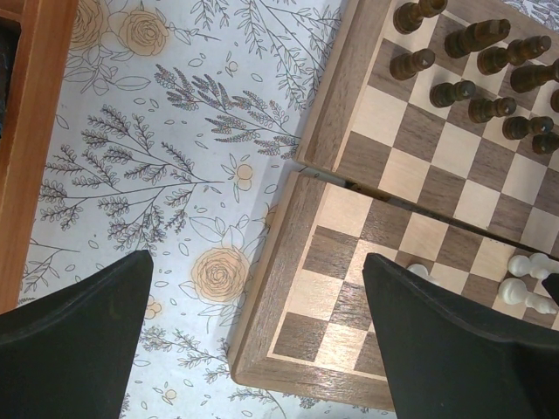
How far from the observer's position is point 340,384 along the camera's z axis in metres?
0.26

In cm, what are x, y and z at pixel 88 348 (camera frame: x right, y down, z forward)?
(-4.9, 3.5, 9.3)

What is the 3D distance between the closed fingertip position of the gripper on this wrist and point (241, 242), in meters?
0.11

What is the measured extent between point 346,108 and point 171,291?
16.4 cm

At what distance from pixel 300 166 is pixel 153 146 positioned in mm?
97

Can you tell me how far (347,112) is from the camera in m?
0.23

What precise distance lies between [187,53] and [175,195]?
0.09 meters

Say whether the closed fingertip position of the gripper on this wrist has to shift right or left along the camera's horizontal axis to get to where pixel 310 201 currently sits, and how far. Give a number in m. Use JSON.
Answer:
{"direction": "right", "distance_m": 0.027}

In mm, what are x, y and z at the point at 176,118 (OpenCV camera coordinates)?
(-65, -58, 235)

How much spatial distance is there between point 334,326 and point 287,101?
0.505ft

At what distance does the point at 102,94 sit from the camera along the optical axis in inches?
8.75

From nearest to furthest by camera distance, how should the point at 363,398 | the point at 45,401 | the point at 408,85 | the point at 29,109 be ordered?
the point at 45,401, the point at 29,109, the point at 408,85, the point at 363,398

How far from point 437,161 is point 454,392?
198 mm

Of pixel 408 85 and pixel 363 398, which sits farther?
pixel 363 398

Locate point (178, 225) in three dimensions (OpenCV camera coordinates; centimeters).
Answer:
(-6.6, 1.1, 24.4)

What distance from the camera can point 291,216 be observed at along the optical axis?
0.769 ft

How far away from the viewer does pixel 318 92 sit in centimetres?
24.6

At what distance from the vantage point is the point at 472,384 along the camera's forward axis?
0.07 m

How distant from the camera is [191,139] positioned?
239mm

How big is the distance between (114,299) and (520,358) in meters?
0.10

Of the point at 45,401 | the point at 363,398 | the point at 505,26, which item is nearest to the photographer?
the point at 45,401

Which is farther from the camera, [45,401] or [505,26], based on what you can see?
[505,26]

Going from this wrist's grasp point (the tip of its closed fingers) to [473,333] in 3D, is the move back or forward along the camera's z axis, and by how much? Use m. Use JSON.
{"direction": "back", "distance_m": 0.074}

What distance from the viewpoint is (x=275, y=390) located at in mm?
250

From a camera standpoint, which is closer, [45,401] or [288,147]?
[45,401]

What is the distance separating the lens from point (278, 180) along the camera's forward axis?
10.08 inches

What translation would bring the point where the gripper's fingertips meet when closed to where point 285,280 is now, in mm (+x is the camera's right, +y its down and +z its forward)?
(11, 25, 91)
